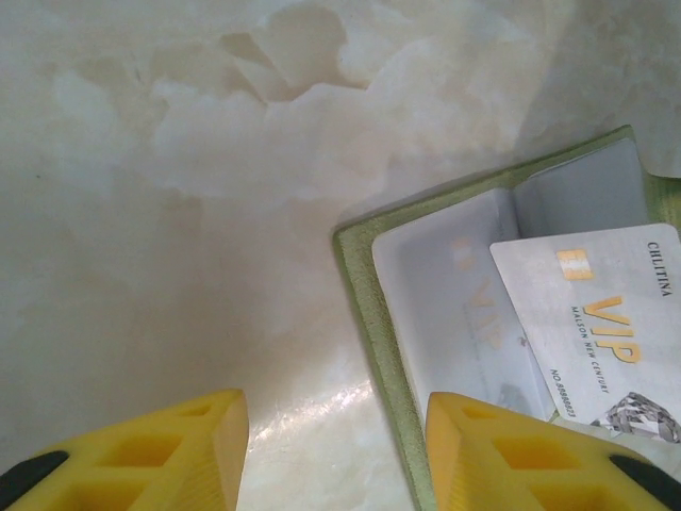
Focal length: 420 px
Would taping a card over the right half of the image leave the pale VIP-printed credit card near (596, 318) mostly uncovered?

no

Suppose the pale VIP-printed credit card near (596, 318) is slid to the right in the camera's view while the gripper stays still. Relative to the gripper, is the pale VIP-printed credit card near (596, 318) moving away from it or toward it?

away from it

